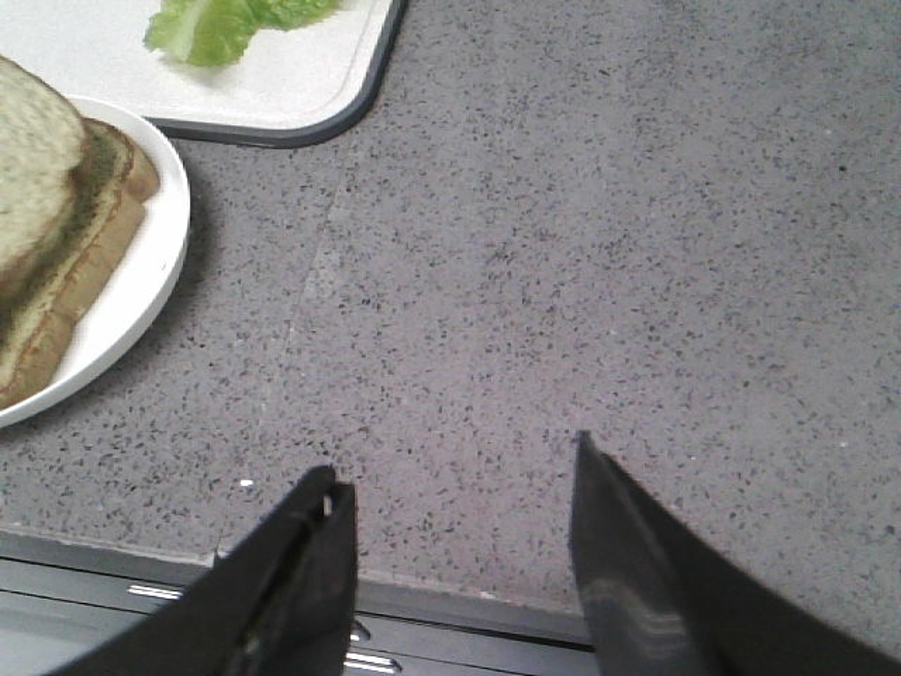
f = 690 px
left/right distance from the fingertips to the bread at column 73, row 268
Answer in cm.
15.7 cm to the left

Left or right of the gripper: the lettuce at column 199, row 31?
Left

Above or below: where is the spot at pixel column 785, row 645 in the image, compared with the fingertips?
Below

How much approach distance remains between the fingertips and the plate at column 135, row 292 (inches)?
Approximately 7.2 in

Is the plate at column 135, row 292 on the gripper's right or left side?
Left

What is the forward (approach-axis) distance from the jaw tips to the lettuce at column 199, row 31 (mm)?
Approximately 285 mm

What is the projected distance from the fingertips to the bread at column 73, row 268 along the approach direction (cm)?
Approximately 17.7 cm

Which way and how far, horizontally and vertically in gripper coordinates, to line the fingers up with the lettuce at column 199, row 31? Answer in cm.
13.0 cm to the left, then 8.4 cm up

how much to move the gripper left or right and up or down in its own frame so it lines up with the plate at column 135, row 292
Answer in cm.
13.6 cm to the left, then 2.2 cm down

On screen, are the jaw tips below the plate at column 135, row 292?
Yes

